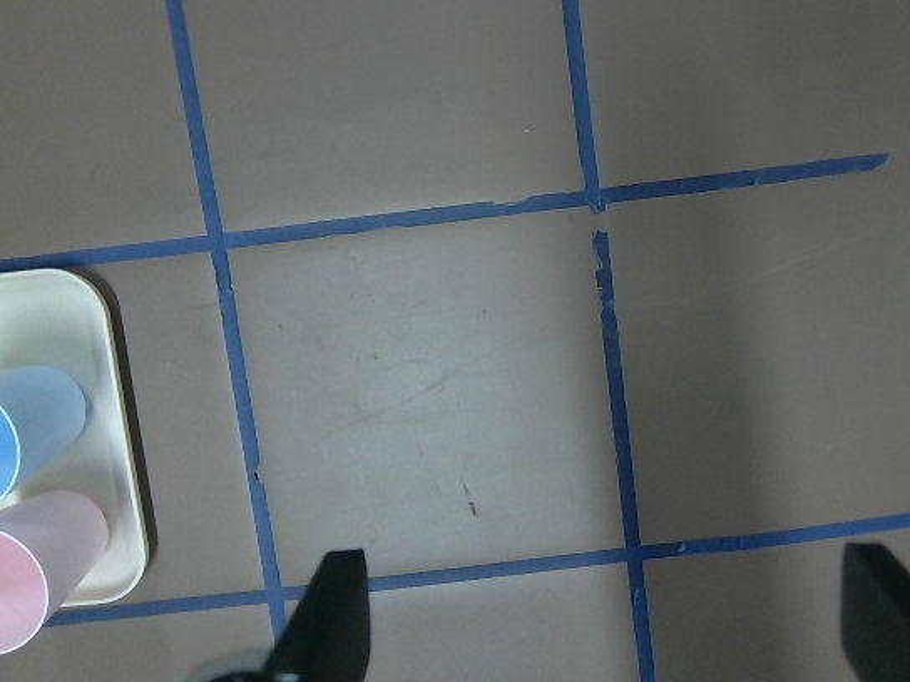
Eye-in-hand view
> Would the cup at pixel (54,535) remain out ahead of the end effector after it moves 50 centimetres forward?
No
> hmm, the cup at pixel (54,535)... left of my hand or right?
Left, I think.
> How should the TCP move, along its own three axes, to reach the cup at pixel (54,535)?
The gripper should go 30.4 centimetres left, 12.6 centimetres down and 28.5 centimetres forward.
